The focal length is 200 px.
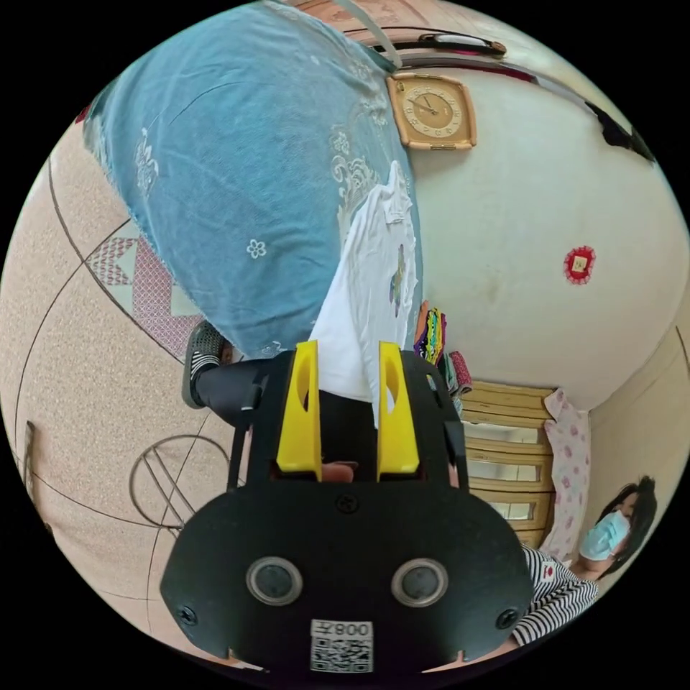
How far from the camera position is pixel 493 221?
1021 millimetres

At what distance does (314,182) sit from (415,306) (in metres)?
1.369

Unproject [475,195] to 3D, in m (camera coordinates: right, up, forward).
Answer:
(0.865, 1.045, 0.942)

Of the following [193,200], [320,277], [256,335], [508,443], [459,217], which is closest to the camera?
[193,200]

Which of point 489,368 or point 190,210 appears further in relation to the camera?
point 489,368

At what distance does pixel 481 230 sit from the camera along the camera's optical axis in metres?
1.119

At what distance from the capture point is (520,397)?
6.977 feet

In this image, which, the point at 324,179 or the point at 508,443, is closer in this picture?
the point at 324,179

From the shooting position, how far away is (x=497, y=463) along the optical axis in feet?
6.063

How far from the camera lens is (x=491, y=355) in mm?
2072

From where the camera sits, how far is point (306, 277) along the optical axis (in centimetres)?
31.1

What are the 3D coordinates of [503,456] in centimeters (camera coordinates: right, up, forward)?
(195.9, -131.1, 184.9)

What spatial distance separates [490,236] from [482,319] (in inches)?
34.27

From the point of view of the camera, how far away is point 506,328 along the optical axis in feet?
5.549

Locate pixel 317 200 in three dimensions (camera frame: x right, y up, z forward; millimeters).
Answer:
(-43, 222, 249)

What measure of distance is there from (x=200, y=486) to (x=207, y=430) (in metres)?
0.360

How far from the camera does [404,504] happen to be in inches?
1.82

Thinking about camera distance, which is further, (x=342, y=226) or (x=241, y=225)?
(x=342, y=226)

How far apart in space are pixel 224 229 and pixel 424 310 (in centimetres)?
177.3

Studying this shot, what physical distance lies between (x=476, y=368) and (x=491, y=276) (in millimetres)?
1418

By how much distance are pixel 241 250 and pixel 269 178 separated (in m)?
0.116

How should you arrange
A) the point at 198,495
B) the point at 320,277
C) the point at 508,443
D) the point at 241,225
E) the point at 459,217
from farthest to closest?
the point at 508,443 > the point at 459,217 > the point at 198,495 > the point at 320,277 > the point at 241,225

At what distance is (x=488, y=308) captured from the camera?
161.9 cm
